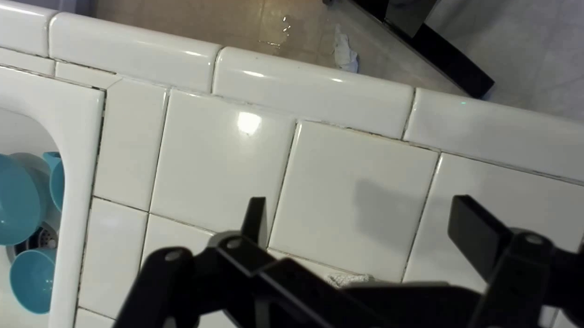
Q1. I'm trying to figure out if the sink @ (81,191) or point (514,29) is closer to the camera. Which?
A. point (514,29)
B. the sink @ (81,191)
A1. B.

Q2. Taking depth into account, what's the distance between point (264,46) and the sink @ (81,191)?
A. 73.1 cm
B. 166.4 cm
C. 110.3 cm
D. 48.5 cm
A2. C.

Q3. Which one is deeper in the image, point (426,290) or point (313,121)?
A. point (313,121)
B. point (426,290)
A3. A.

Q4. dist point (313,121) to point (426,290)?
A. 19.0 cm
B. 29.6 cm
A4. A.

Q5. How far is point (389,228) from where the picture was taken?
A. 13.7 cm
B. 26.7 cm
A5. B.

